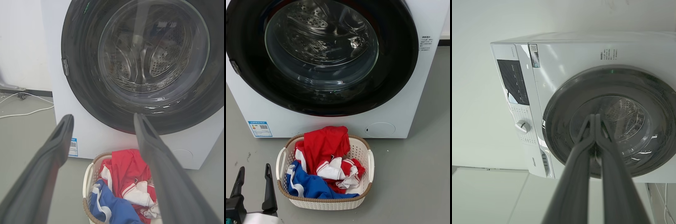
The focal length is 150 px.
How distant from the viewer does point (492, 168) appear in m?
1.835

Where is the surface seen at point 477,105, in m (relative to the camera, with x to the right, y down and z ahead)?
(-0.697, -0.053, 1.399)

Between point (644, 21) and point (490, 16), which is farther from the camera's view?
point (490, 16)

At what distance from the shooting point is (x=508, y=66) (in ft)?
1.651

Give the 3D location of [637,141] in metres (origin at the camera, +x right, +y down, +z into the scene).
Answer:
(0.290, 0.119, 0.578)

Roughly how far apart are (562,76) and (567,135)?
0.720ft

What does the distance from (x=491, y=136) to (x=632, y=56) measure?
58.52 inches

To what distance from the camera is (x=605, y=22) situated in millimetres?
887

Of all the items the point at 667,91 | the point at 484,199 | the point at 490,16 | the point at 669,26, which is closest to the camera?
the point at 667,91

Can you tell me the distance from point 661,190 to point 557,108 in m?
1.231

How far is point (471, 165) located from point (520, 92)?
1.713 m

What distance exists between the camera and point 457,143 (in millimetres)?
1703

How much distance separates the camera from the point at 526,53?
462 mm

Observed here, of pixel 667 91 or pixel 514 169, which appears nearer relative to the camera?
pixel 667 91

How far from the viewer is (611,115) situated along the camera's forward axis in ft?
1.822

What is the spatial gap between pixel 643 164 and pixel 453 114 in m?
1.577

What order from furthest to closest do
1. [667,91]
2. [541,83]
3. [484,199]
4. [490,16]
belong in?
[484,199] > [490,16] > [541,83] > [667,91]

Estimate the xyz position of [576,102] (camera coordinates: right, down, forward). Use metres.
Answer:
(0.038, -0.029, 0.478)

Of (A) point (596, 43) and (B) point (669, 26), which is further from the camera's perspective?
(B) point (669, 26)

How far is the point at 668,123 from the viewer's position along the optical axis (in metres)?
0.432

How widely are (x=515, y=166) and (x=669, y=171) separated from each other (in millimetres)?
1532

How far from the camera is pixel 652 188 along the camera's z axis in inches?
50.95

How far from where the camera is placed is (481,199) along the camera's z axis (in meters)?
1.524
